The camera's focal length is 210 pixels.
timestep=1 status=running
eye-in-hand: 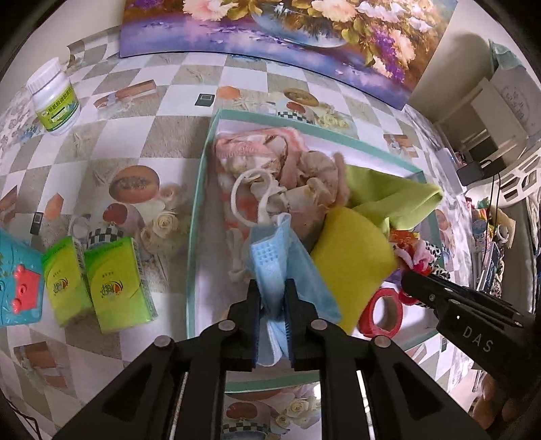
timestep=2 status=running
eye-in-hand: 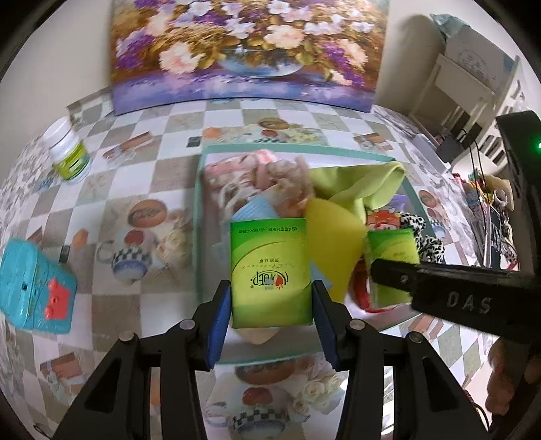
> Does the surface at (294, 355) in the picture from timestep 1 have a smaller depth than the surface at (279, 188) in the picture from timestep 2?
yes
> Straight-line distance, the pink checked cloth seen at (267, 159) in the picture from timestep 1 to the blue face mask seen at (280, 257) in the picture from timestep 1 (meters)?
0.066m
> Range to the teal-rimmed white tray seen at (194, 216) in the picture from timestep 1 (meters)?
0.137m
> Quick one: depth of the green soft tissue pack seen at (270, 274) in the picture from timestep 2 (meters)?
0.113m
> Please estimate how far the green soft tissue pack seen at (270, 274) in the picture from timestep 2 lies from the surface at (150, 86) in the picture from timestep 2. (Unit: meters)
0.424m
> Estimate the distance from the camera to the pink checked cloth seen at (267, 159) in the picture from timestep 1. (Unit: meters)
0.129m
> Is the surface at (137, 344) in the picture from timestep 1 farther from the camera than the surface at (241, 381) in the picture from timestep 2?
no
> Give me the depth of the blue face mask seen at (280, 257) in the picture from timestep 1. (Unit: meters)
0.102m
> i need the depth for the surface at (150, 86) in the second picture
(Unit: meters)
0.282m
